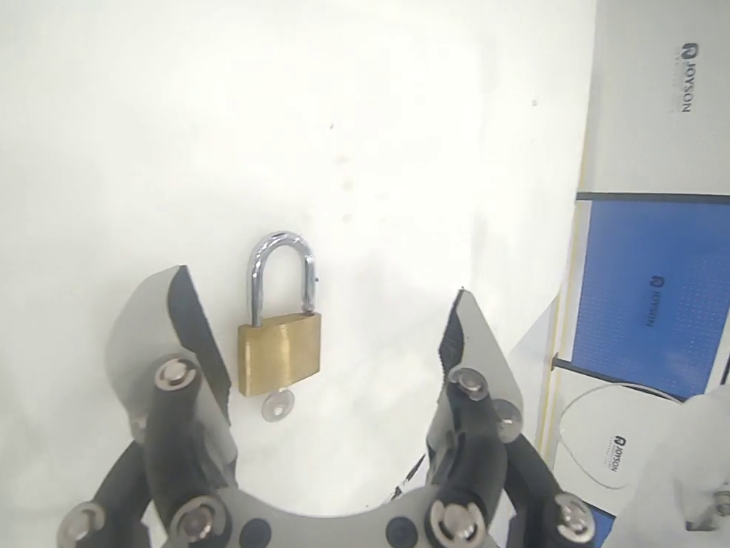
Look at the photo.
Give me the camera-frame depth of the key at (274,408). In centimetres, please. Approx. 19.3 centimetres
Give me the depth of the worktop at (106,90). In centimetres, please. Approx. 11.0 centimetres
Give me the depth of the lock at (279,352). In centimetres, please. Approx. 17.0 centimetres
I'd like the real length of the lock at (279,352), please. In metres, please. Approx. 0.078 metres
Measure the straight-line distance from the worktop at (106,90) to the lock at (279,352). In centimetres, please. Approx. 12.2 centimetres
